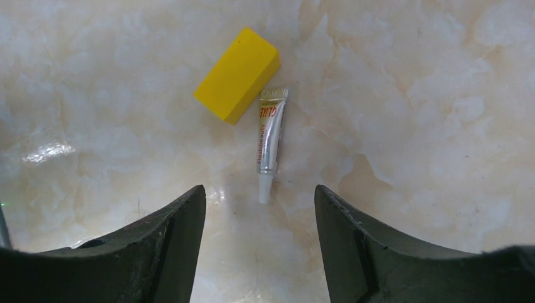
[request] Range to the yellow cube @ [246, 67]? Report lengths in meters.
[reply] 0.152 m
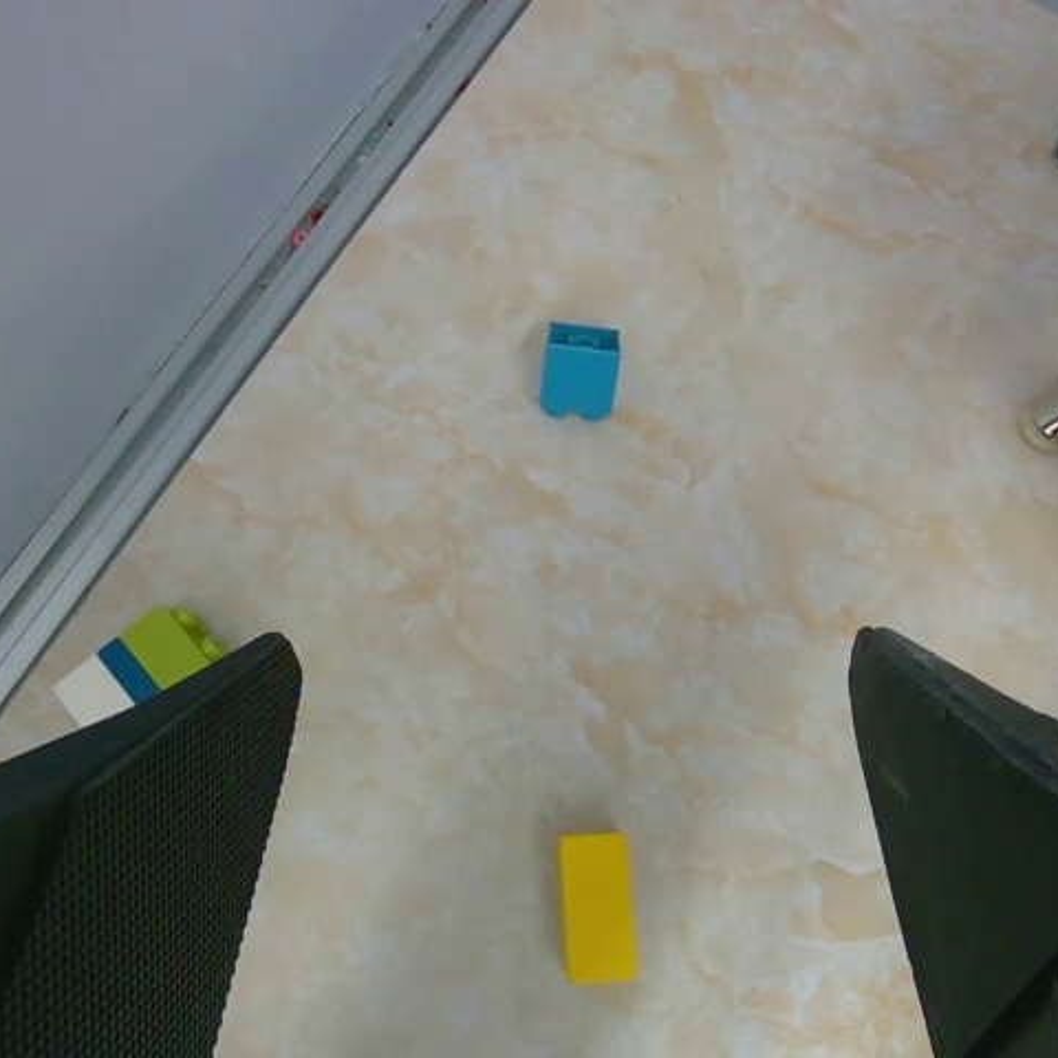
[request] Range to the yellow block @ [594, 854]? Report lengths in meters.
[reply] 0.344 m
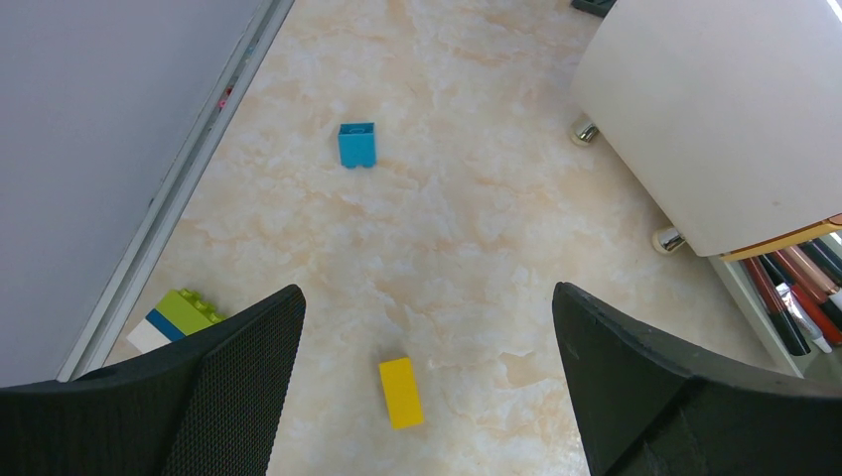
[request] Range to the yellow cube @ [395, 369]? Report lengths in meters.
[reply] 0.332 m
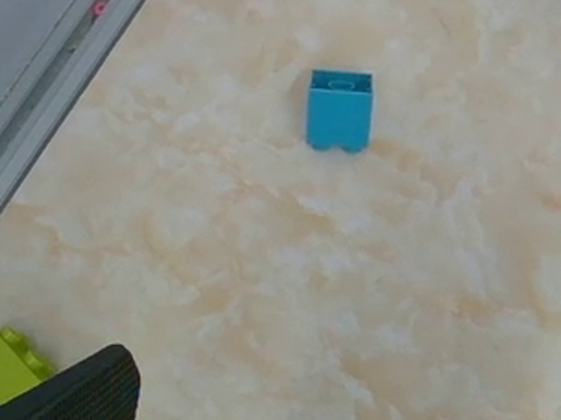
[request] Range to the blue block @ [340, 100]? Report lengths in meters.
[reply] 0.387 m
